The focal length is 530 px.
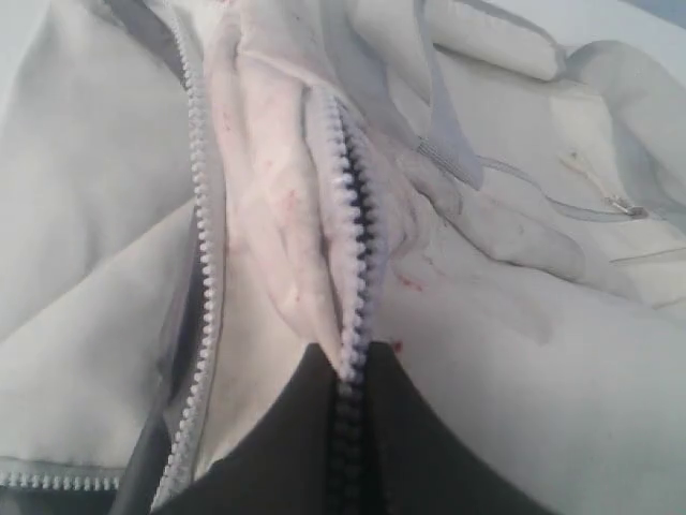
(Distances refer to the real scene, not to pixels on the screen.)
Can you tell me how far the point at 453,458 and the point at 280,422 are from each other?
2.6 centimetres

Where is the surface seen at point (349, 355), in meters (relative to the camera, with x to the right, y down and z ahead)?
(0.002, 0.025, 0.106)

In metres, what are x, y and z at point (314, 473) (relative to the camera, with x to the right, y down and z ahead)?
(-0.004, 0.031, 0.068)

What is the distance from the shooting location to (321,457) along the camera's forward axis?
0.07 m

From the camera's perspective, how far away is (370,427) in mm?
82

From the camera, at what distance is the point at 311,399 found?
88mm

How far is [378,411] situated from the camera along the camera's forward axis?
3.34 inches

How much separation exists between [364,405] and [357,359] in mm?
13

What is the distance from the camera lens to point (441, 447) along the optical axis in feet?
0.25

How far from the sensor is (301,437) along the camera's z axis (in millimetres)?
77

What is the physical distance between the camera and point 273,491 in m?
0.06

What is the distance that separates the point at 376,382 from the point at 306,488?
3.2 cm

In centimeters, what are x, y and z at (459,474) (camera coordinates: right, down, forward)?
(1.5, 3.1, 6.9)

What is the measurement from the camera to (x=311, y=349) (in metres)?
0.11

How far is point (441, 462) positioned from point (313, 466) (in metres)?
0.02

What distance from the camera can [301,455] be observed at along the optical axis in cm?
7.3
